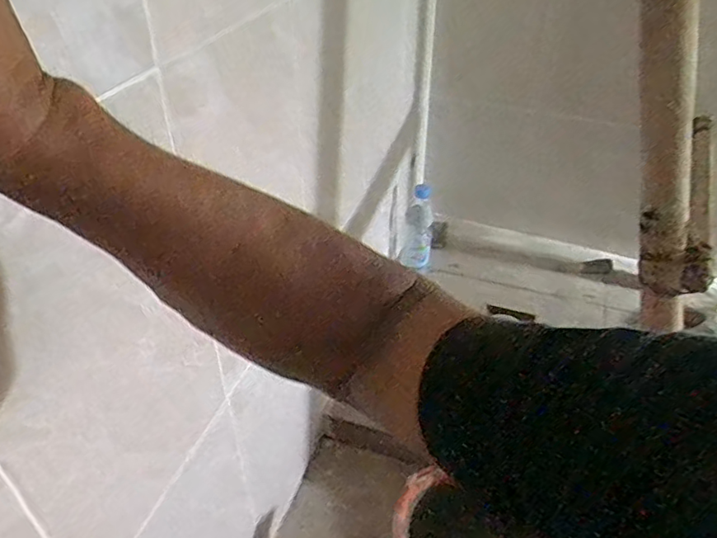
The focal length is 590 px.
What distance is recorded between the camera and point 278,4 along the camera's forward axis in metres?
0.611

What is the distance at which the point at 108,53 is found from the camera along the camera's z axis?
417 mm

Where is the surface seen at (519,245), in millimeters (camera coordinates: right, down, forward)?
(411, -60, 1494)

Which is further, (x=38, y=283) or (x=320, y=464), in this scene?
(x=320, y=464)

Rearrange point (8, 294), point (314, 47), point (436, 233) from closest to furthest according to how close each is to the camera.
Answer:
point (8, 294) < point (314, 47) < point (436, 233)

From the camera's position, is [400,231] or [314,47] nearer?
[314,47]

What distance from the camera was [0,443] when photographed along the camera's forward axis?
1.293 feet

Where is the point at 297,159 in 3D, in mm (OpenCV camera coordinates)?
(-78, -141, 759)

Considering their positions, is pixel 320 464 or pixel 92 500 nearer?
pixel 92 500

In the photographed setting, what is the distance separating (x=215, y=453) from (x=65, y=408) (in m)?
0.285

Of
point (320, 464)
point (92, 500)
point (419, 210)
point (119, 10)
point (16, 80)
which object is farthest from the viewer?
point (419, 210)

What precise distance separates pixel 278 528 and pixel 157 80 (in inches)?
29.24

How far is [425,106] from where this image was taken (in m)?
1.430

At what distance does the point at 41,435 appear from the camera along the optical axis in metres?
0.428

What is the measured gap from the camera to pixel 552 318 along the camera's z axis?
1453mm

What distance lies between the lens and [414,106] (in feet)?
4.407

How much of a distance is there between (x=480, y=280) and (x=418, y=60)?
21.20 inches

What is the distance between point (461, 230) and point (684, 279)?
652 millimetres

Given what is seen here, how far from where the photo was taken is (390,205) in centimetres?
128.3

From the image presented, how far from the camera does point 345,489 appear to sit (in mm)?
1026

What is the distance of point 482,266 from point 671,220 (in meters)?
0.605

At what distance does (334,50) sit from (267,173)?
0.241m

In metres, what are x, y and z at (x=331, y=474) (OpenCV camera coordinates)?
(-0.047, 0.358, 1.022)
